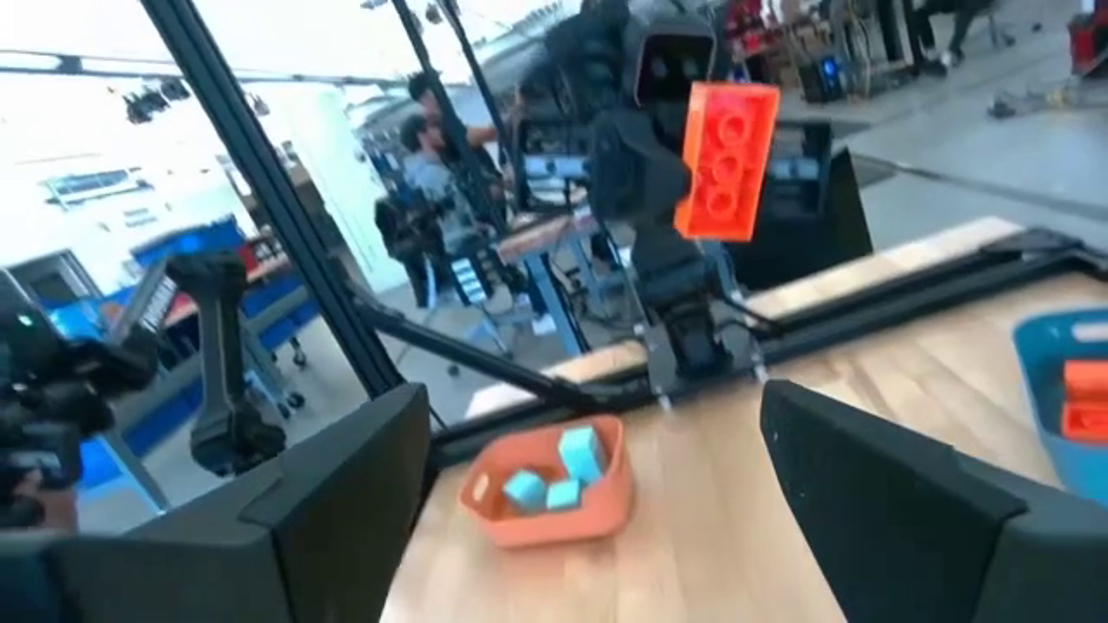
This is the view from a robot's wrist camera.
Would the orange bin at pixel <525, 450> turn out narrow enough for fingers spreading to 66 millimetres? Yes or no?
no
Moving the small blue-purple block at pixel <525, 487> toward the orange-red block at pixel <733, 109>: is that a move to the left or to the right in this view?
right
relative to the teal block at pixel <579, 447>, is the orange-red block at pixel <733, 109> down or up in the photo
up
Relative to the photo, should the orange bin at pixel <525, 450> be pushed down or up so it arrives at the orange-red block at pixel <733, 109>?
up
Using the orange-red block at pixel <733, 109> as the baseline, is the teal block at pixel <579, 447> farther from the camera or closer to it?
farther
